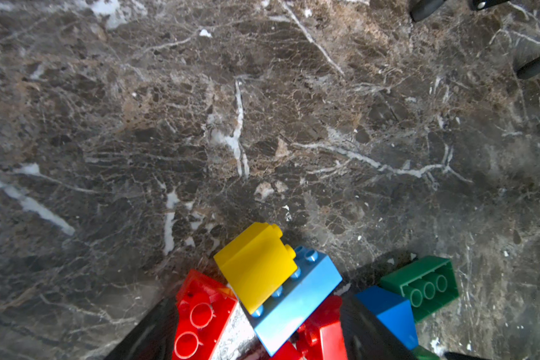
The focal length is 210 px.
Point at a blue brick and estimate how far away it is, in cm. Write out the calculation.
Location: (289, 307)
Opposite edges: (256, 333), (326, 256)
Apparent span = √((326 - 256)² + (333 - 256)²) = 104 px
Physical span ≈ 6.2 cm
Depth = focal length × physical span / apparent span = 210 × 6.2 / 104 = 12.5 cm
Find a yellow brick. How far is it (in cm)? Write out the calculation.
Location: (255, 262)
Opposite edges: (231, 286), (282, 243)
Apparent span = √((282 - 231)² + (286 - 243)²) = 67 px
Physical span ≈ 3.8 cm
Depth = focal length × physical span / apparent span = 210 × 3.8 / 67 = 11.9 cm
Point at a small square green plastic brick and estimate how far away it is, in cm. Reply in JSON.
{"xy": [423, 282], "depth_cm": 18.2}
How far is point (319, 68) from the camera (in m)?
0.20
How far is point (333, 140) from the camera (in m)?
0.19
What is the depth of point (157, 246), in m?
0.14
